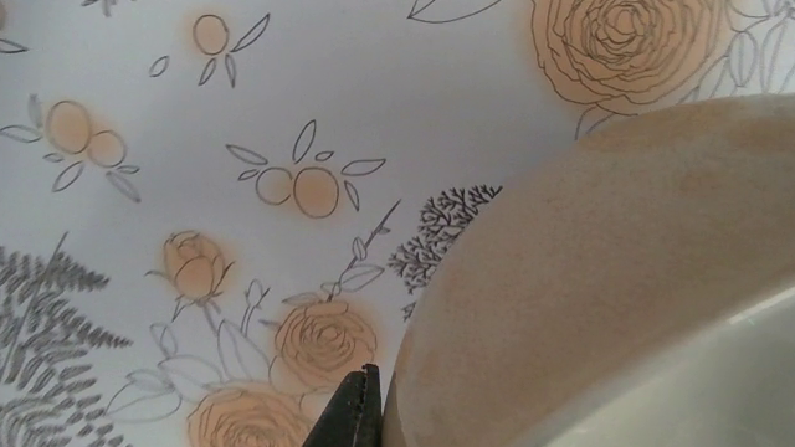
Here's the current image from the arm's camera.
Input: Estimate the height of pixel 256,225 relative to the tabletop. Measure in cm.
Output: 0.0 centimetres
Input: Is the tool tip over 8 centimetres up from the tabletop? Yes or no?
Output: no
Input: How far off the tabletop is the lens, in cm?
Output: 12.1 centimetres
